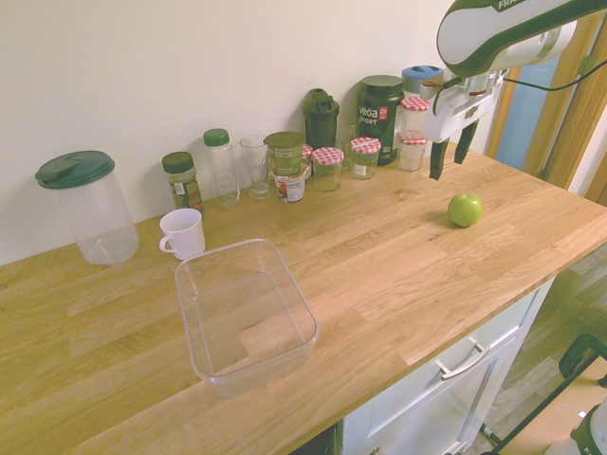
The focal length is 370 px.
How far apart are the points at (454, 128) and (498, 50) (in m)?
0.201
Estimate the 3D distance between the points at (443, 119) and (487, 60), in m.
0.143
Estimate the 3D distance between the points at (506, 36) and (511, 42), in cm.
1.1
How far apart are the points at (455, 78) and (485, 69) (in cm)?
12.9
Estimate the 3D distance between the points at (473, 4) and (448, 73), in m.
0.177
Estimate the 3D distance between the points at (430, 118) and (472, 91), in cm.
8.6
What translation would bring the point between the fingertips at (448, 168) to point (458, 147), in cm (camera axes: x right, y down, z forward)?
2.3, -4.3, 0.6
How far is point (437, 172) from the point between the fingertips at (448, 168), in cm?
5.2
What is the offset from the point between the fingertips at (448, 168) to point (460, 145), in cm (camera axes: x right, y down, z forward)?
2.5, -4.6, 0.1
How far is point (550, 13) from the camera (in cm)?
38.0
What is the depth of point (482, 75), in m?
0.595
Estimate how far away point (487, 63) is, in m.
0.477
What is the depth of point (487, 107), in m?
0.702
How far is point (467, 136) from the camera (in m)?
0.733
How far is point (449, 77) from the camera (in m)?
0.625
